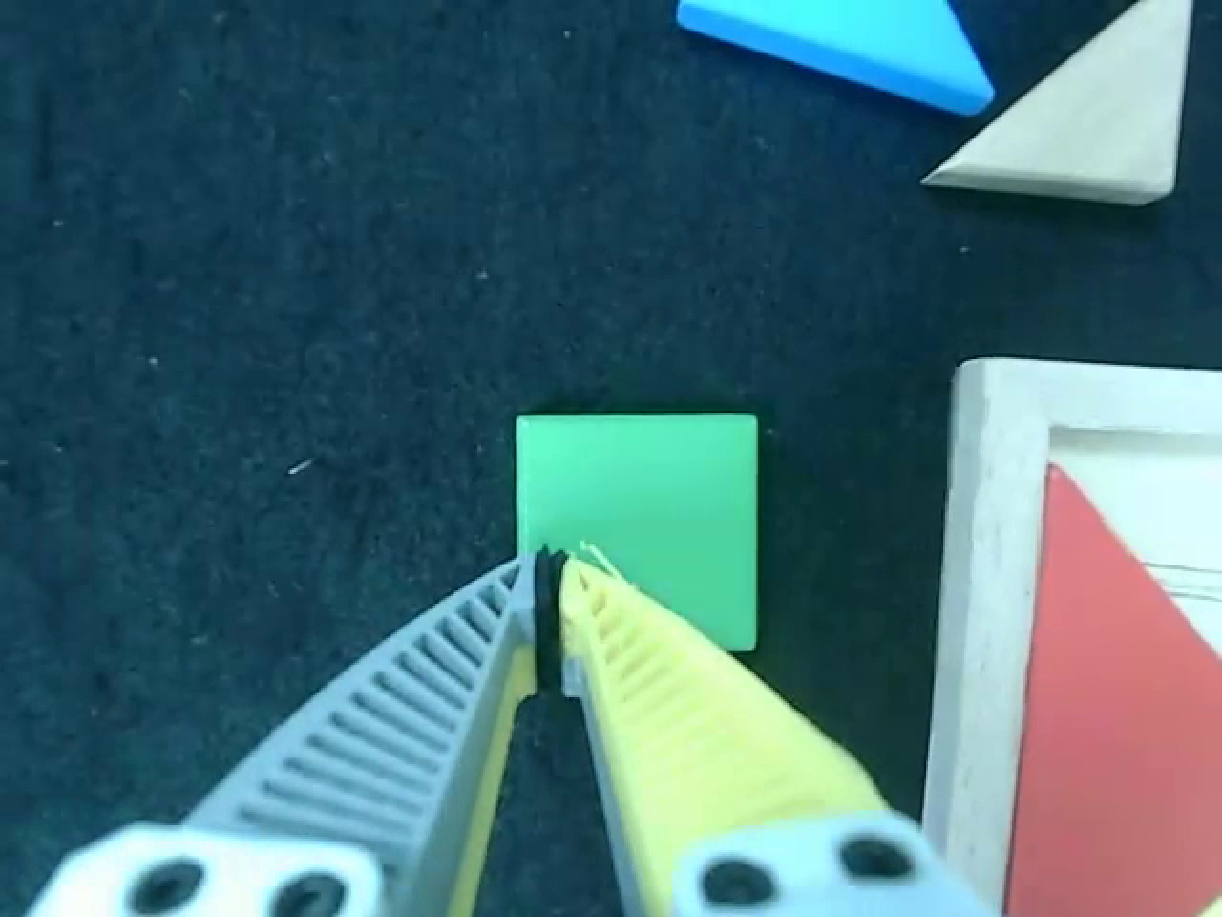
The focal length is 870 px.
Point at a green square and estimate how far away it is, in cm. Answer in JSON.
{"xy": [655, 488], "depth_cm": 12.5}
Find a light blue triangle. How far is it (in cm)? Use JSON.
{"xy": [905, 48], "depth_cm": 12.3}
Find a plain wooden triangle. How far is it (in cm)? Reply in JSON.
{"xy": [1093, 134], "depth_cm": 12.4}
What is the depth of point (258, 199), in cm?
12.9
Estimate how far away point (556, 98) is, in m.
0.129
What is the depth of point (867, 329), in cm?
13.2
